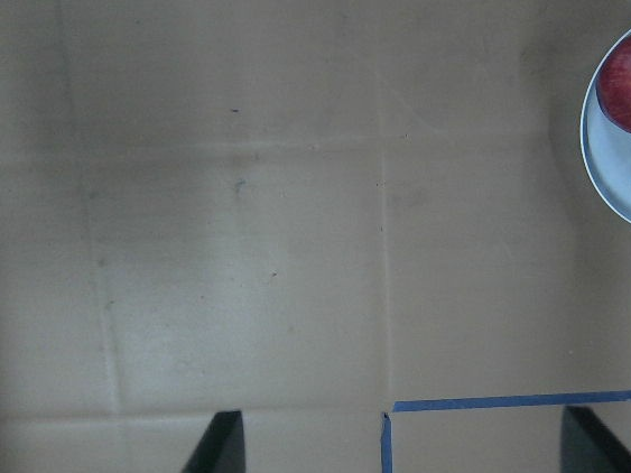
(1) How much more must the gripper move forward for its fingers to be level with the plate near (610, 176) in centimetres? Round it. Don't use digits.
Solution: Twenty-nine centimetres.
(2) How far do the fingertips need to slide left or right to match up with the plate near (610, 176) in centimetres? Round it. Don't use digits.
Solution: Nineteen centimetres to the right.
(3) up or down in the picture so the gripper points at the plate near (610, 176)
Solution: Up.
